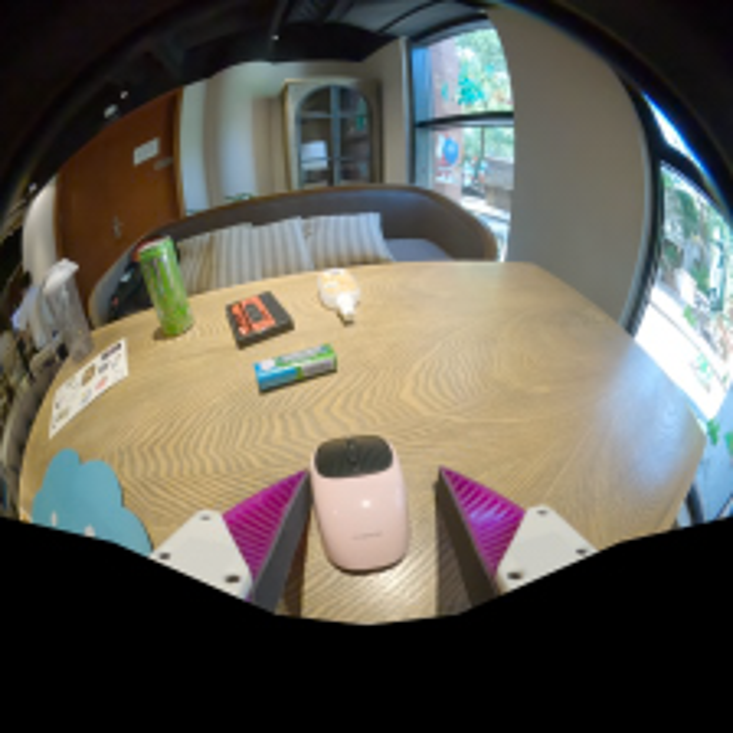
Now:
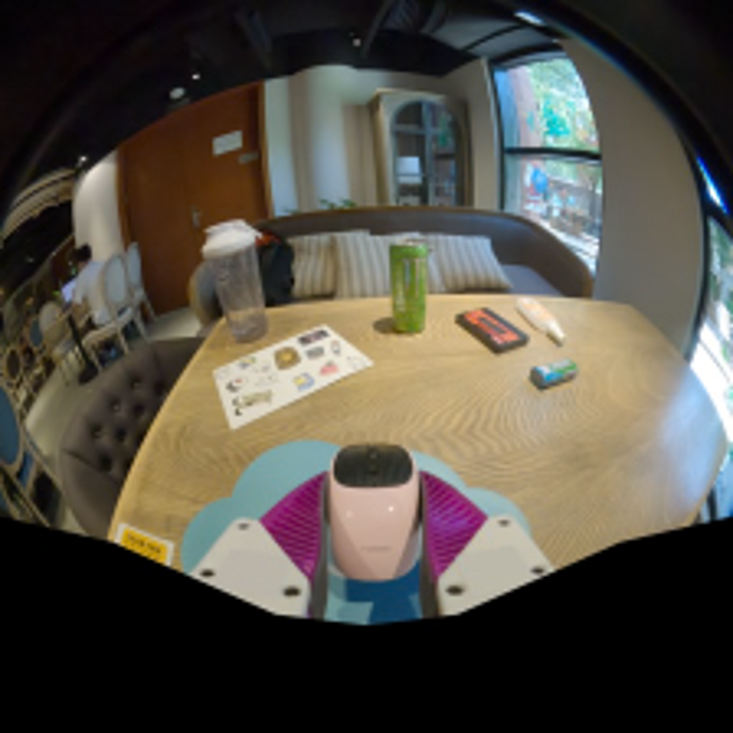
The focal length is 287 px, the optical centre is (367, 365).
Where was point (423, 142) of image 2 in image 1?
[329, 126]
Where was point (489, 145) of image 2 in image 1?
[399, 121]
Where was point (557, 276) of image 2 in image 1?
[455, 243]
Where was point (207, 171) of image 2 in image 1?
[128, 182]
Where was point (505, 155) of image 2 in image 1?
[416, 129]
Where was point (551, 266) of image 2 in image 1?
[449, 235]
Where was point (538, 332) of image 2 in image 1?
[327, 310]
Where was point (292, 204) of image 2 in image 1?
[201, 203]
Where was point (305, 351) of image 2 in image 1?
[98, 367]
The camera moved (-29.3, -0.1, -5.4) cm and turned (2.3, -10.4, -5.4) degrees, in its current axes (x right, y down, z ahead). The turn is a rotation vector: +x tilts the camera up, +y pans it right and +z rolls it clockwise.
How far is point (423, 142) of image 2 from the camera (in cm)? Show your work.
Same point in image 1: (329, 126)
Lens distortion: too large to triangulate
Depth ≈ 187.9 cm
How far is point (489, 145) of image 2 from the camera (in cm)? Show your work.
Same point in image 1: (399, 121)
Lens distortion: too large to triangulate
Depth ≈ 173.0 cm
